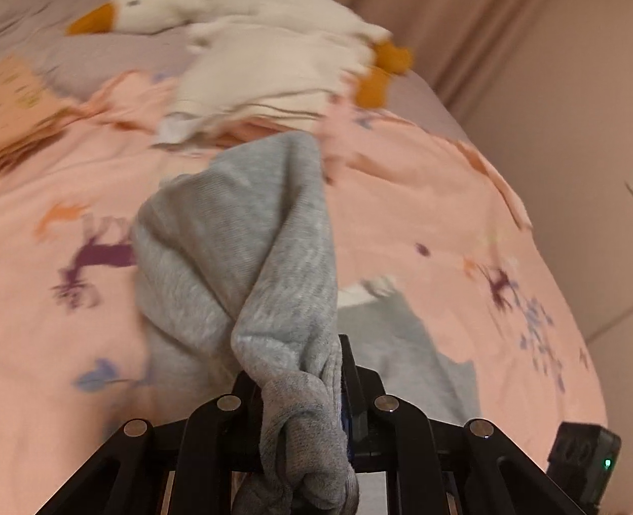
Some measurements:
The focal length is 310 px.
true distance the grey garment at (237,246) to the plush goose at (267,3)	69.5 centimeters
the plush goose at (267,3)-the grey garment at (237,246) closer to camera	the grey garment
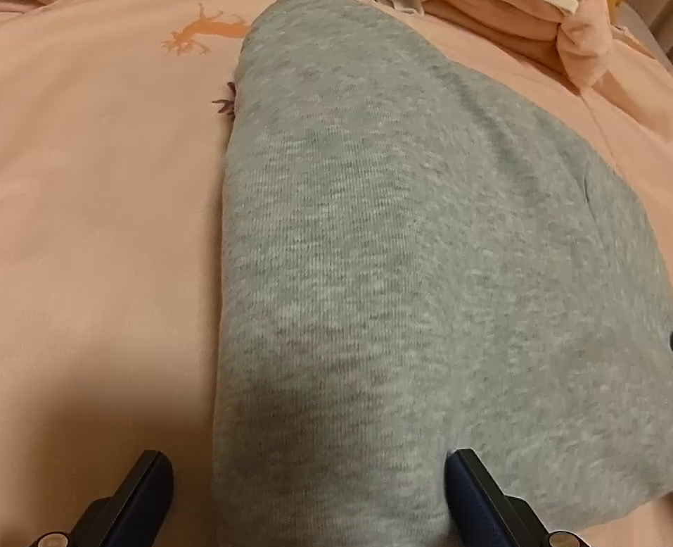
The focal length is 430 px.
true distance the folded grey garment at (425,296) to the point at (391,127)	6.3 centimeters
the point at (391,127)-the folded grey garment at (425,296) closer to camera	the folded grey garment at (425,296)
